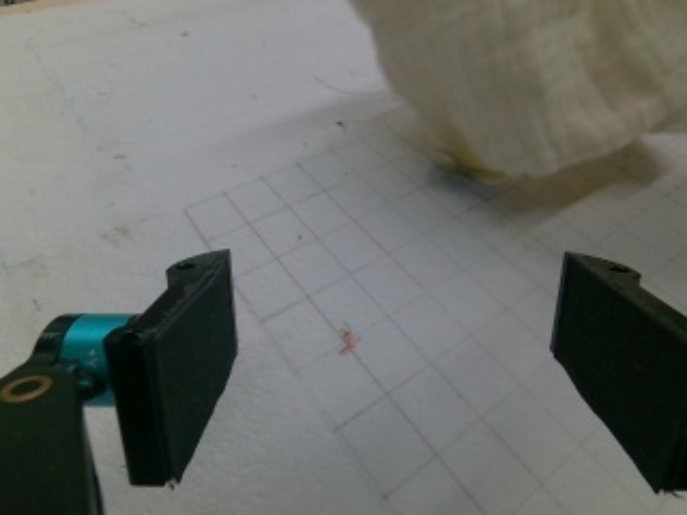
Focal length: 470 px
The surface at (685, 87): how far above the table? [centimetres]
6
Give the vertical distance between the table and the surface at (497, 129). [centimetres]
4
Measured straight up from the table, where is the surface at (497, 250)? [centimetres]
0
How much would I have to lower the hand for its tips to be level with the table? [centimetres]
5
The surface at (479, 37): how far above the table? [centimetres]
7
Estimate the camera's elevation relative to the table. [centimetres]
14
